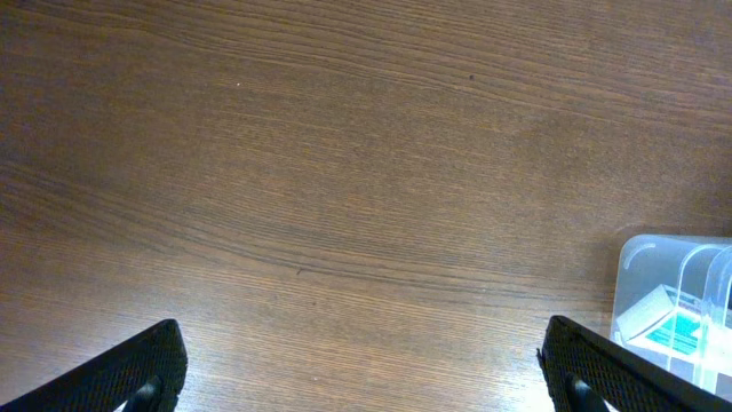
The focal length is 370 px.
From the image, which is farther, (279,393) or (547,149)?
(279,393)

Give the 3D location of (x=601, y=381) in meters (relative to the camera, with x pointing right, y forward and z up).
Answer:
(0.046, 0.073, -0.035)

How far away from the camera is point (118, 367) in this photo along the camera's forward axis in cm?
7.1

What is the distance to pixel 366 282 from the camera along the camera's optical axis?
1.021 feet

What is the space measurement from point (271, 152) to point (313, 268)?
10.1cm

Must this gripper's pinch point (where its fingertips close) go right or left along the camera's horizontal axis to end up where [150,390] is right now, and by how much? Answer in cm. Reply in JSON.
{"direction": "left", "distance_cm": 4.7}

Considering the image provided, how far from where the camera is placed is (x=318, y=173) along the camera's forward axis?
304 mm

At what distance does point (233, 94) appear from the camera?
0.30 meters

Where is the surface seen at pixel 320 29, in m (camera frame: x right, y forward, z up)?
(-0.038, 0.293, 0.141)

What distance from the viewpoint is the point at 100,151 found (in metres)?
0.30

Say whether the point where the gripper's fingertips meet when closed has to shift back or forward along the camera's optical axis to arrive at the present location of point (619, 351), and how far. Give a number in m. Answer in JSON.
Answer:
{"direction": "back", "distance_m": 0.023}

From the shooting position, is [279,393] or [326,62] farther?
[279,393]

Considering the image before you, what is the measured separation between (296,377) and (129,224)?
0.19 meters

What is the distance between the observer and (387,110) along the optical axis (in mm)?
298

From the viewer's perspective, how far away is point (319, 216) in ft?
1.01

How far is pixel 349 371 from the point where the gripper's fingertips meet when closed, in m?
0.25

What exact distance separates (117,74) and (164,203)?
110mm

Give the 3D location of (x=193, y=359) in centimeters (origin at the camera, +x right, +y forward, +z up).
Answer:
(-15.1, 32.0, -13.3)

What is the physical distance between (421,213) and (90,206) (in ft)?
0.91

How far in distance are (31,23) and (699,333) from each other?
55.3cm

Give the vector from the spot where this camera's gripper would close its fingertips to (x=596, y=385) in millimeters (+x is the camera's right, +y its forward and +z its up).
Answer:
(47, -21, -2)

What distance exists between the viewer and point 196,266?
0.31 meters

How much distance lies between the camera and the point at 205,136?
30.2 cm

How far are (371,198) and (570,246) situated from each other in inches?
6.68
